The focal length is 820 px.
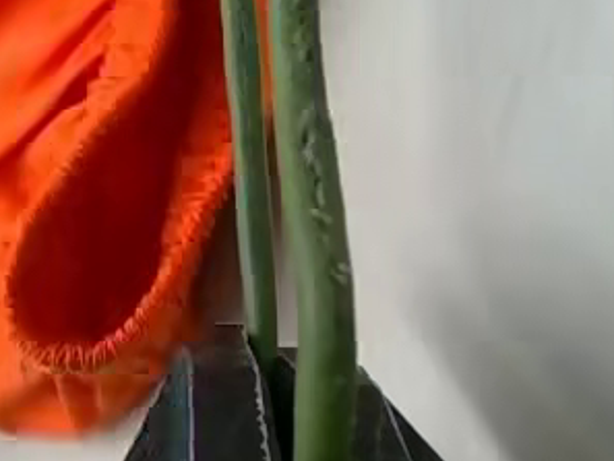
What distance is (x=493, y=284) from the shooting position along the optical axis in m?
0.120

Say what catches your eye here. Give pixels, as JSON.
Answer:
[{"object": "green wire", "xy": [307, 187]}, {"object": "waistband hem", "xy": [73, 226]}]

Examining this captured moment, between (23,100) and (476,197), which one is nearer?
(476,197)

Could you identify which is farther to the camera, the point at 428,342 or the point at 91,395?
the point at 91,395

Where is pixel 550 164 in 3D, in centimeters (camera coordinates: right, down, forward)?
(3.2, -0.9, 11.4)

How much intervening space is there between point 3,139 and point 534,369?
15.4 centimetres

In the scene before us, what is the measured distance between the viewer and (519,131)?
118 mm

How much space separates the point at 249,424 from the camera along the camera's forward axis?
68 millimetres

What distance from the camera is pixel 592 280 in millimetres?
109

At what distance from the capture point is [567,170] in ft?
0.369

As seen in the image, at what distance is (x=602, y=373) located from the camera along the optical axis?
0.108 meters

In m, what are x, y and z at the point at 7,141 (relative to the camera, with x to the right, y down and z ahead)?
(-0.079, -0.024, 0.209)

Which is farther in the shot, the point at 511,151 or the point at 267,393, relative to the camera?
the point at 511,151

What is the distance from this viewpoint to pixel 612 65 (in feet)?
0.355

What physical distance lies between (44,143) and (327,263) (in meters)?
0.151

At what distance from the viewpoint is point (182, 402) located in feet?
0.233

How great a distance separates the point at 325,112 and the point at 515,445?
0.072m

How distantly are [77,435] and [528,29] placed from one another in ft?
0.474
